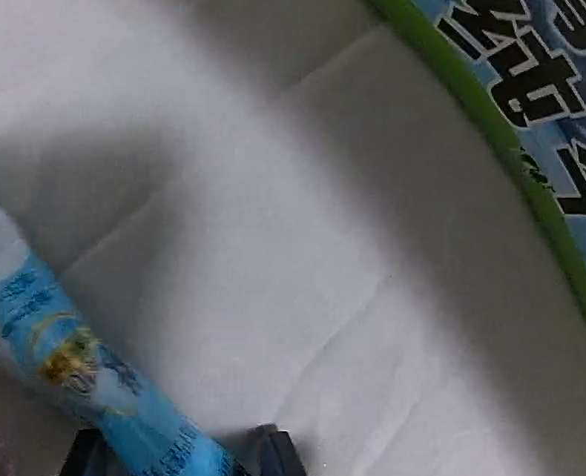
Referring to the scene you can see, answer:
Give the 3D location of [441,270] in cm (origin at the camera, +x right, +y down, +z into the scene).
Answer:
(4.6, 0.8, 13.5)

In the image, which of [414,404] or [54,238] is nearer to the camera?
[54,238]

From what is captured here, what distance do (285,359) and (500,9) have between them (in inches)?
4.27

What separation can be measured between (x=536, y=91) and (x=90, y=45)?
11.9 centimetres

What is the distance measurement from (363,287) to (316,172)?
3.5 centimetres

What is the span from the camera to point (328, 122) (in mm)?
128

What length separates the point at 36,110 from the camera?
0.11 m

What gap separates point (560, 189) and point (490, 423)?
0.08 m

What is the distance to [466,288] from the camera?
13.6 centimetres

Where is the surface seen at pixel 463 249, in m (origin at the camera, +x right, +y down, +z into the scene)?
(0.053, 0.002, 0.136)

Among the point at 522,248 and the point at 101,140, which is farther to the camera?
the point at 522,248

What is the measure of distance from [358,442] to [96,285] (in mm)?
91

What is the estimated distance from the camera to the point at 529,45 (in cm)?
8.9

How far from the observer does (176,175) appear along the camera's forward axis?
12.0 centimetres

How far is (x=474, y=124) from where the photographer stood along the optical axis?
0.443 feet

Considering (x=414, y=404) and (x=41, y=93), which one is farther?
(x=414, y=404)

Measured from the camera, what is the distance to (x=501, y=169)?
0.449 feet

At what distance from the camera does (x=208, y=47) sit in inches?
4.78

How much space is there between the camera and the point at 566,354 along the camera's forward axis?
14.6 cm

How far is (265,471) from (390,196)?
8.3 centimetres

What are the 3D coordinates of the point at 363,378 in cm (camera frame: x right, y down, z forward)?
(2.2, 4.0, 13.1)
